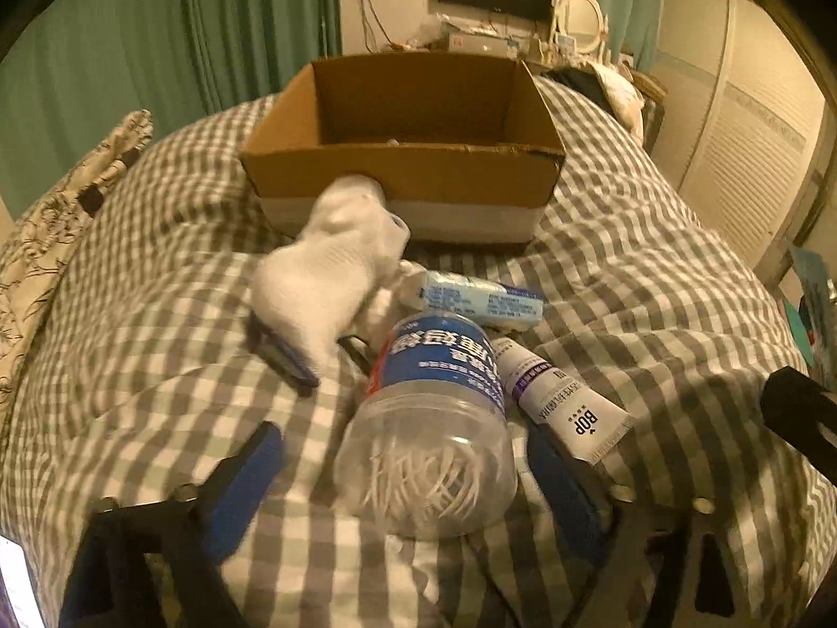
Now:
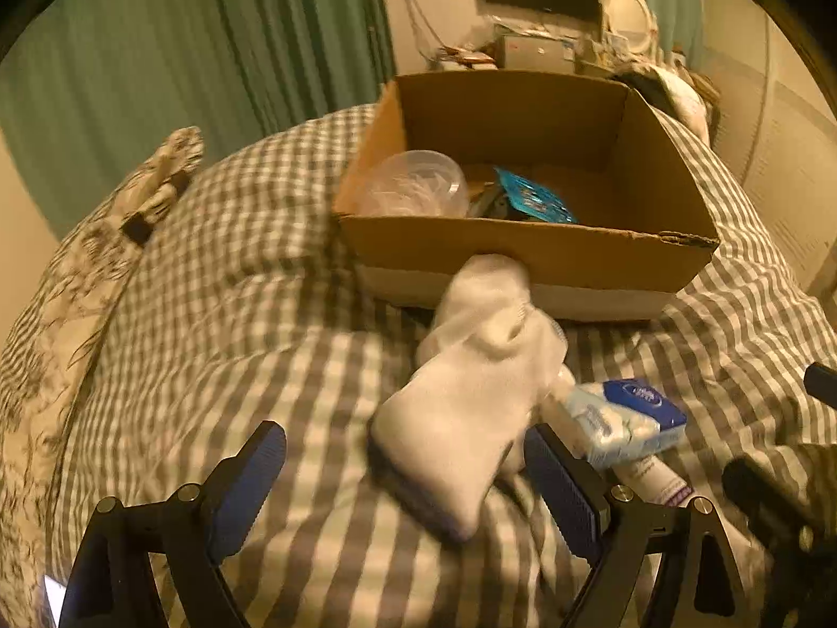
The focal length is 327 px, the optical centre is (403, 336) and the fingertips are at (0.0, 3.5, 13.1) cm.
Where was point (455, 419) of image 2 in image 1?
[303, 277]
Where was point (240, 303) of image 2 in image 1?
[169, 241]
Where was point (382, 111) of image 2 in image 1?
[296, 87]
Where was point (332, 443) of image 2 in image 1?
[222, 319]
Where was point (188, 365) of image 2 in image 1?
[125, 298]
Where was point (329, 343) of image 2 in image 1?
[232, 257]
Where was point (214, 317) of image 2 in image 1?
[148, 257]
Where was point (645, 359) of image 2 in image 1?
[514, 274]
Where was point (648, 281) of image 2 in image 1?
[500, 196]
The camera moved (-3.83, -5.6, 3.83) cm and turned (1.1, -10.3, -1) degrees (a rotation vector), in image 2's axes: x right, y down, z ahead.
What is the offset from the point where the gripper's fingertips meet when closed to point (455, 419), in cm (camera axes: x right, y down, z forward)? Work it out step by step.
In image 1: (303, 277)
Lens distortion: small
Without the rotation = (303, 277) rotated by (-1.1, 10.3, 1) degrees = (366, 284)
Parallax in y = 284 - 419 = -135 px
Pixels from centre = 284 - 336 = -52 px
Depth = (focal length · move down - pixels from centre · move ahead) / parallax = (327 · (-5.6) - (-52) · 3.83) / (-135) = (-1831.2 - (-199.16)) / (-135) = -1632.04 / (-135) = 12.1 cm
Right of the camera = (x - centre x) · depth / focal length = (455 - 403) · 12.1 / 327 = 1.9 cm
Down from the camera = (y - centre y) · depth / focal length = (419 - 336) · 12.1 / 327 = 3.1 cm
From the fingertips = (right, down, depth) - fingertips = (1.9, 3.1, 12.1) - (0.0, 3.5, 13.1) = (1.9, -0.4, -1.0) cm
Between the fingers? yes
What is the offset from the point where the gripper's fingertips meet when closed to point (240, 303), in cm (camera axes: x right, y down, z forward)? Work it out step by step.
In image 1: (169, 241)
Lens distortion: too large to triangulate
Estimated depth ≈ 21.7 cm
Right of the camera ≈ -11.9 cm
Down from the camera ≈ -2.4 cm
From the fingertips = (right, down, depth) - fingertips = (-11.9, -2.4, 21.7) - (0.0, 3.5, 13.1) = (-11.9, -5.9, 8.6) cm
Between the fingers? no
